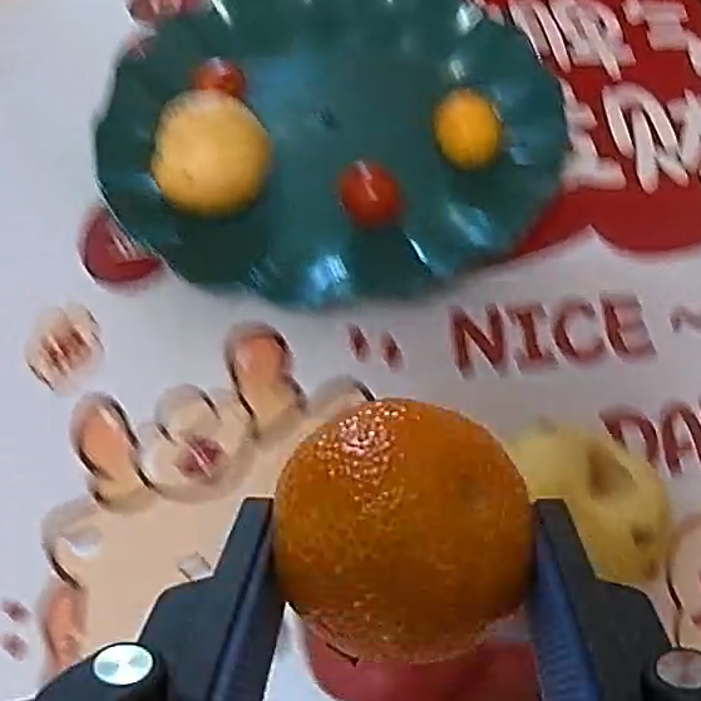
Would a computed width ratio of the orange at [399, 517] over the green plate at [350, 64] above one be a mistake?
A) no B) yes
B)
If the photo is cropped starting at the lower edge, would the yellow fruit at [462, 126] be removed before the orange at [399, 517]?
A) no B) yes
A)
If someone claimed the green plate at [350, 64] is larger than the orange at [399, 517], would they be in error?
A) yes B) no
B)
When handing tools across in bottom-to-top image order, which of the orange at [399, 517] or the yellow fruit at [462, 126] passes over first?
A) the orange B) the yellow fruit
A)
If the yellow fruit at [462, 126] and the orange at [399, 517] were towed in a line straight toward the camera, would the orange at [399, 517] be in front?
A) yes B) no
A)
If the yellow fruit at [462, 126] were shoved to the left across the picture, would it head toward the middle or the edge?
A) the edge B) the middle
B)
